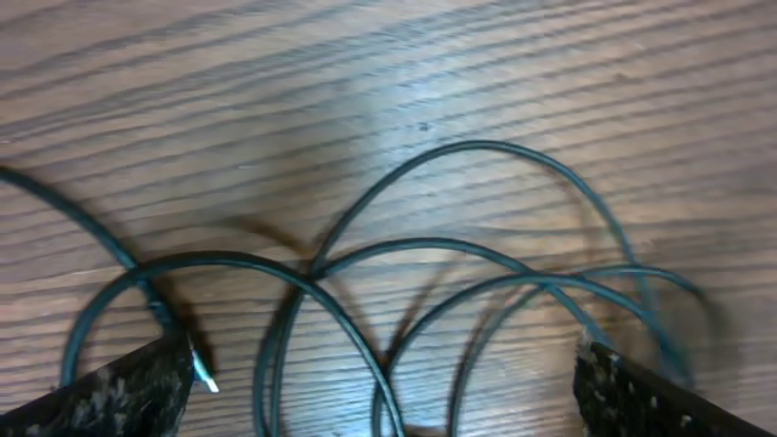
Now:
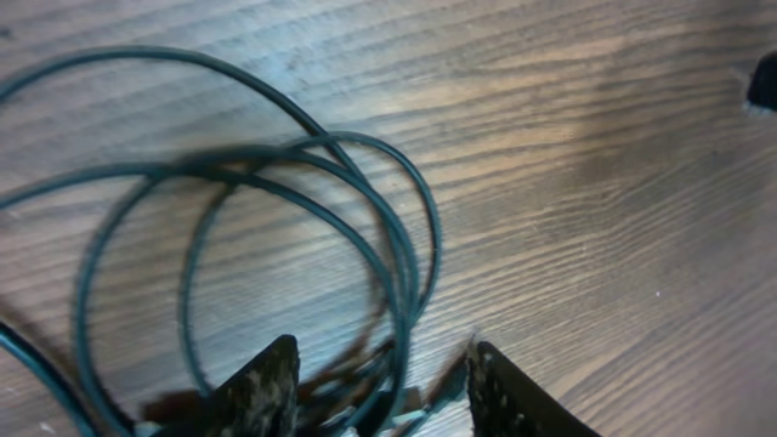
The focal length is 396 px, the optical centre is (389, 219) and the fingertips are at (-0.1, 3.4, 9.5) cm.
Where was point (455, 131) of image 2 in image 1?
[735, 241]
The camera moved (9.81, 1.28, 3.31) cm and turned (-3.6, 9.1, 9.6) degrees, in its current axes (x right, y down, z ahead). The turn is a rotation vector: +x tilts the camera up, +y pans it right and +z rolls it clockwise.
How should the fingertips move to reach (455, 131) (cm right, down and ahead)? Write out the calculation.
Same point in image 1: (735, 241)
Lens distortion: small
With the camera's turn undone = (735, 241) rotated by (3.6, -9.1, -9.6) degrees = (635, 168)
Disparity in x = 635 - 455 = 180 px
Pixels from centre = 635 - 389 = 246 px
Depth = (focal length × move right - pixels from centre × move ahead) / disparity = (396 × 9.81 - 246 × 3.31) / 180 = (3884.76 - 814.26) / 180 = 3070.5 / 180 = 17.1 cm
Right of the camera = (x - centre x) × depth / focal length = (455 - 389) × 17.1 / 396 = 2.9 cm
Down from the camera = (y - centre y) × depth / focal length = (131 - 219) × 17.1 / 396 = -3.8 cm
From the fingertips = (right, down, depth) - fingertips = (2.9, -3.8, 17.1) - (-0.1, 3.4, 9.5) = (3.0, -7.2, 7.6) cm
Between the fingers? no
